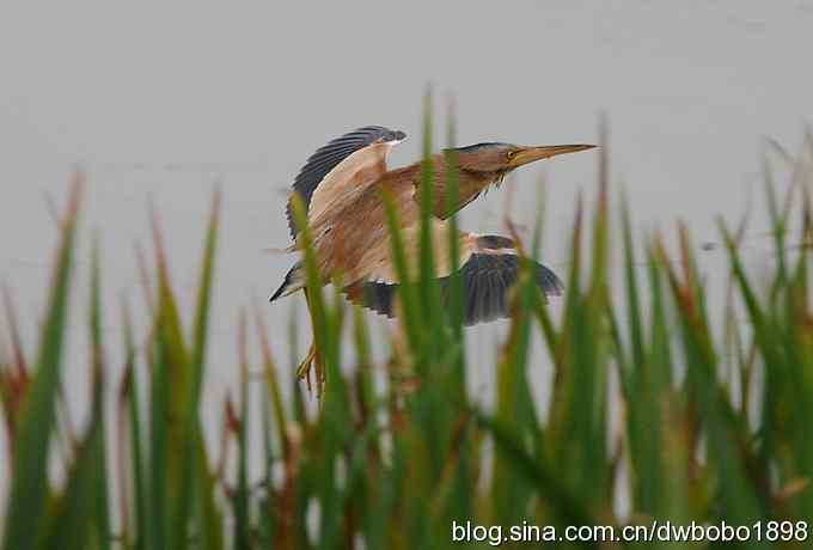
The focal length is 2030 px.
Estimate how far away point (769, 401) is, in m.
0.98
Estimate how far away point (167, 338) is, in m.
0.94
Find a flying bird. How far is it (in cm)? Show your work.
Pixel: (366, 233)
Endpoints: (287, 214), (555, 274)
Size in the image = sqrt((555 - 287)^2 + (274 - 214)^2) = 275 px
Actual size: about 21.0 cm
Distance from the camera = focal length * actual size / size in the image = 2030 * 21.0 / 275 = 155.0 cm
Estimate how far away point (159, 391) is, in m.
0.94
